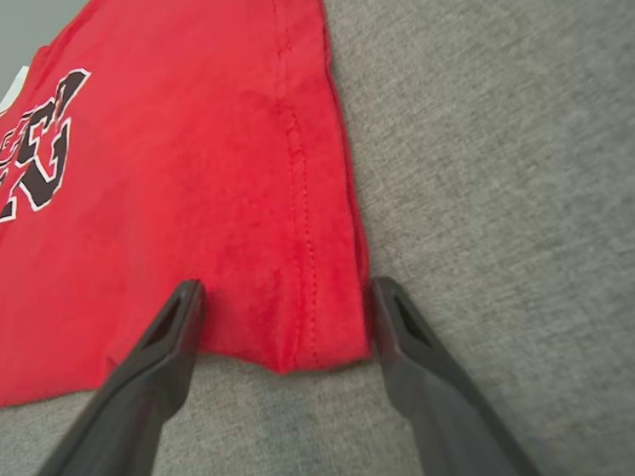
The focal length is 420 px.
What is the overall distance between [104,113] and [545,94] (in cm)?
17.4

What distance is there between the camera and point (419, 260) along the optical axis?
9.4 cm

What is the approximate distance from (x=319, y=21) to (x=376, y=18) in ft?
0.058

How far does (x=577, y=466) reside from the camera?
0.234 ft

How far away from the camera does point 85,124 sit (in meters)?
0.191

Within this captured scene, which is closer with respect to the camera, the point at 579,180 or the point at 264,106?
the point at 579,180

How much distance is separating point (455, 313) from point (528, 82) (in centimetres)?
5.2

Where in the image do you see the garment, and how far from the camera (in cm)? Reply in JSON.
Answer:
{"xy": [170, 164], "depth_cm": 14.1}

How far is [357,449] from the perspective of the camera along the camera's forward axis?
89 mm

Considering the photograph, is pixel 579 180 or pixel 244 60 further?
pixel 244 60

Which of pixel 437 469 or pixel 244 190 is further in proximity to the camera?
pixel 244 190

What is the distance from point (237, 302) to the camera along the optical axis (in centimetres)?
11.0

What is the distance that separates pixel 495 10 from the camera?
0.342ft

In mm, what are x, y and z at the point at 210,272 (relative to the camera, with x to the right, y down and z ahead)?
(-30, 10, 117)

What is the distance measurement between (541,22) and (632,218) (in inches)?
1.90

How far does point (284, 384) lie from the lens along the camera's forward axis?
0.331 ft

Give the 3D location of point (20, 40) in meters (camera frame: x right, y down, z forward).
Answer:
(-0.421, -0.283, 0.554)

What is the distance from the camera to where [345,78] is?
12.1 cm
